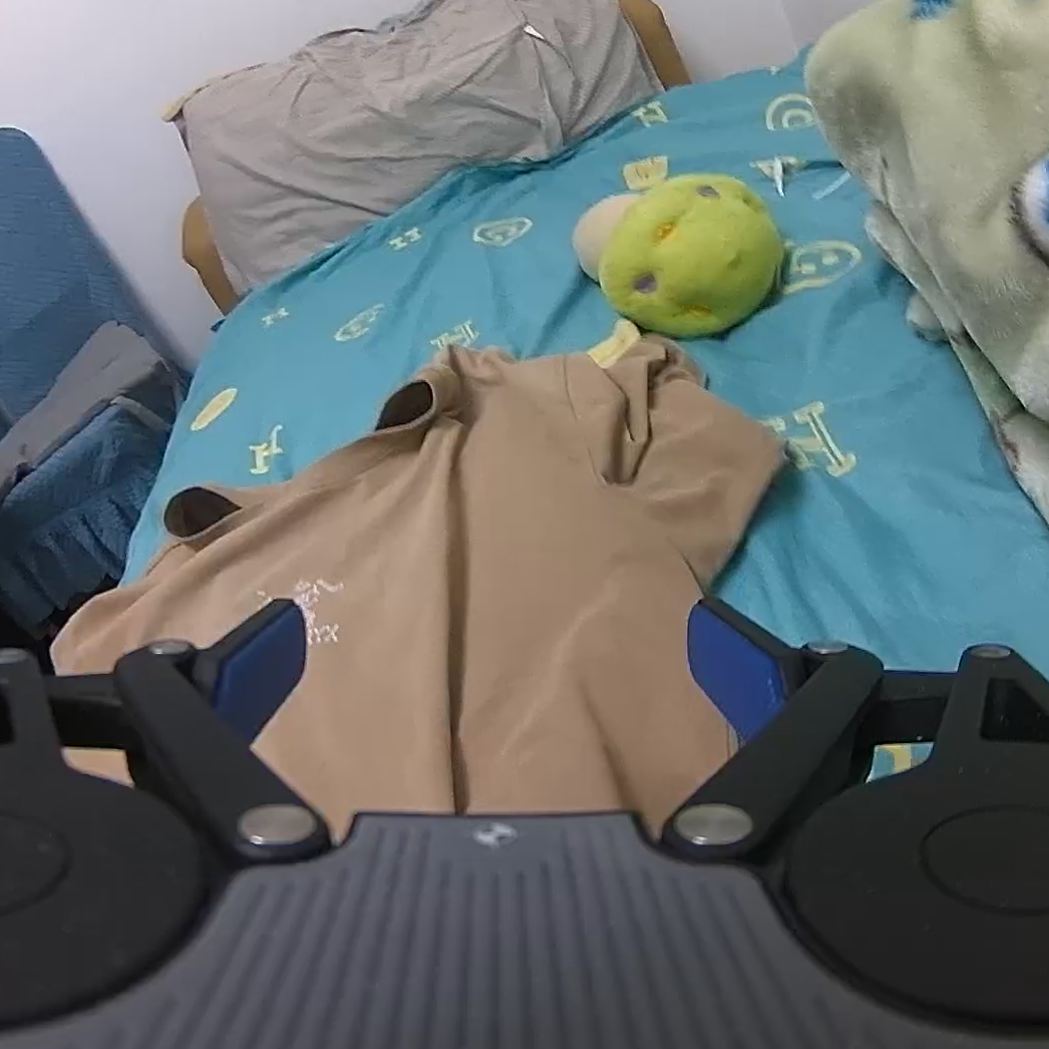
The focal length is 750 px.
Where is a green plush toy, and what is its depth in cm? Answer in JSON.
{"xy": [683, 257], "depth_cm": 47.6}
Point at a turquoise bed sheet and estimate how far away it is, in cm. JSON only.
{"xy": [895, 538], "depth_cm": 30.9}
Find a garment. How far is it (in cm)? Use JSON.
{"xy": [498, 565], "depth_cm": 36.9}
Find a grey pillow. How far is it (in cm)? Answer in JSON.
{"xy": [304, 148], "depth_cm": 95.4}
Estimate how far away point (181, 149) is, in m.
1.14
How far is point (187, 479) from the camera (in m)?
0.69
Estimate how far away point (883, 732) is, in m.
0.08
